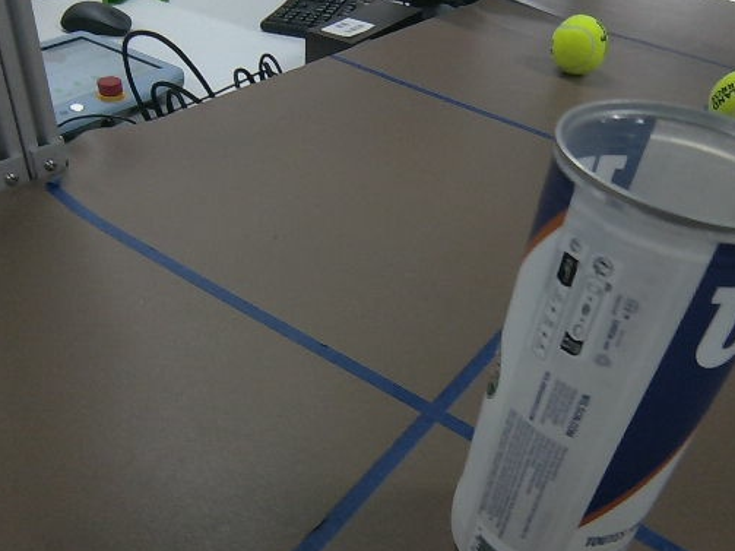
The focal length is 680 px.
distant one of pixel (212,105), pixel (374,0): pixel (374,0)
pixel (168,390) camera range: 15.1 in
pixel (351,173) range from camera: 23.5 in
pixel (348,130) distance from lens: 26.1 in
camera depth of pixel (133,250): 19.1 in
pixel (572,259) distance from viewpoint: 7.4 in
